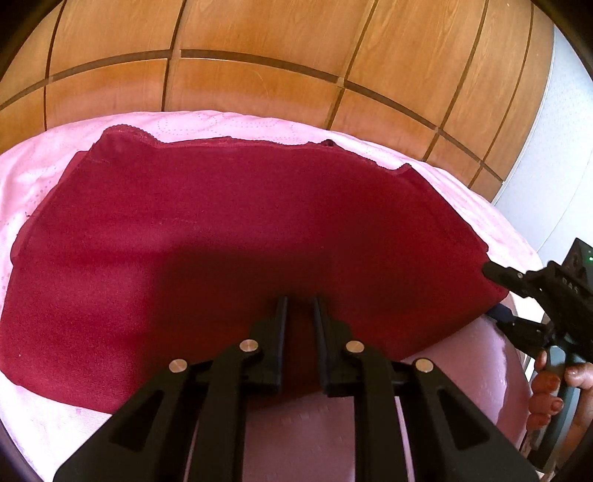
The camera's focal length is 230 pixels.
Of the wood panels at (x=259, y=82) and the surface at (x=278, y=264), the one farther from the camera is the wood panels at (x=259, y=82).
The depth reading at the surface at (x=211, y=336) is 3.7 in.
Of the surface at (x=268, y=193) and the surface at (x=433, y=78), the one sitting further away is the surface at (x=433, y=78).
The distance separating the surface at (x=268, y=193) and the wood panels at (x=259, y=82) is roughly 15.0 in.
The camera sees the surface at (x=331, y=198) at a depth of 7.6 in.
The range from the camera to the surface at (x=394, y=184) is 9.7 in.
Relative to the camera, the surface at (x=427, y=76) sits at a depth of 16.5 in.
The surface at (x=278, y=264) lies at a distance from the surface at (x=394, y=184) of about 7.4 in.
